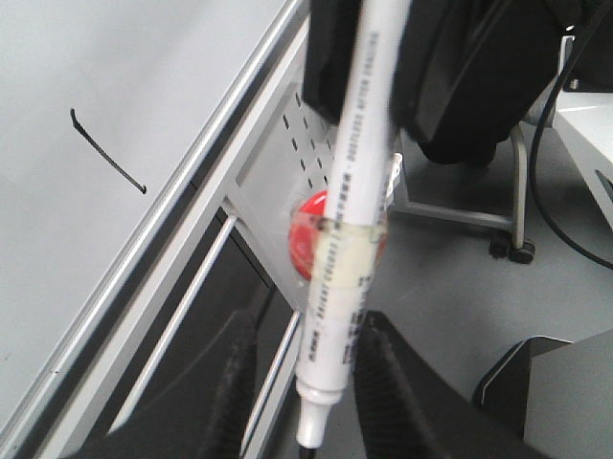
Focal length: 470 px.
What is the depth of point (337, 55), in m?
0.11
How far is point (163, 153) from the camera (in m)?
0.39
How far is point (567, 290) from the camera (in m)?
1.12
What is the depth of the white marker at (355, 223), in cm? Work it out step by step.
Physical size ≈ 1.1 cm
Endpoints: (326, 218), (380, 228)
Size in the image = √((380 − 326)² + (228 − 218)²) = 55 px
Depth = focal length × physical size ÷ size in the image = 470 × 1.1 ÷ 55 = 9.4 cm
